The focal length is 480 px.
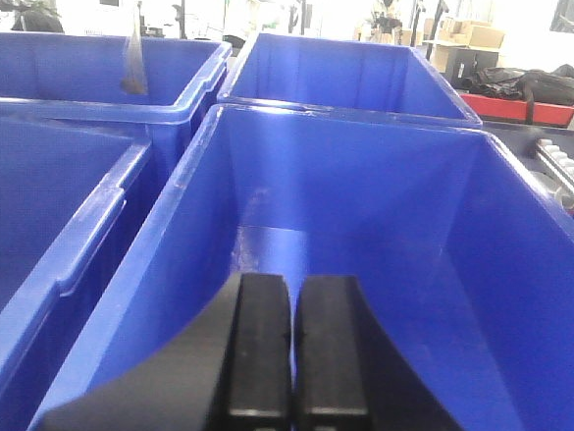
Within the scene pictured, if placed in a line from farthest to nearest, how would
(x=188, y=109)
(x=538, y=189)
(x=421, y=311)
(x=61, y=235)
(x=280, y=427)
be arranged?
(x=421, y=311) > (x=188, y=109) > (x=538, y=189) > (x=61, y=235) > (x=280, y=427)

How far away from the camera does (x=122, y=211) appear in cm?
41.1

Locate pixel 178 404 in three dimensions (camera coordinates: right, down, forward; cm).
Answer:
(-1.5, 2.5, 6.6)

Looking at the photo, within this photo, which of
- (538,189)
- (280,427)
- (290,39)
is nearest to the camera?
(280,427)

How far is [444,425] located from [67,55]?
33.42 inches

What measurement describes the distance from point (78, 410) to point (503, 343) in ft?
1.63

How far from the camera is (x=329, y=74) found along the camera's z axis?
1.02 m

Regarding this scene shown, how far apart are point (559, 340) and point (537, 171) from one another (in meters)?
0.72

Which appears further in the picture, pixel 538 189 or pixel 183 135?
pixel 183 135

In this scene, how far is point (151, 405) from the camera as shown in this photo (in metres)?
0.07

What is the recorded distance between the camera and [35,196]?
51.4 centimetres

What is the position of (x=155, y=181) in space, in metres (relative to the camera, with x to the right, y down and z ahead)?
(-0.139, -0.036, 0.509)

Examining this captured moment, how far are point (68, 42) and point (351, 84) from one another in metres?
0.55

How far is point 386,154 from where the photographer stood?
0.61 metres

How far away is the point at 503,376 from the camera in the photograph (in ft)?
1.56

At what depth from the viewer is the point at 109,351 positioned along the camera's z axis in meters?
0.26

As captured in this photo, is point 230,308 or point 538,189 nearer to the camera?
point 230,308

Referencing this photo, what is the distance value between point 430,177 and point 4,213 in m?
0.50

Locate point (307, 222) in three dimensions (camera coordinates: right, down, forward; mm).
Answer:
(28, 9, 656)

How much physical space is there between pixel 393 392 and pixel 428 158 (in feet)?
1.85

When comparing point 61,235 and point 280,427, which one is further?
point 61,235

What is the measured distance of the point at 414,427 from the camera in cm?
6.9

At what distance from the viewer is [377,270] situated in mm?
606
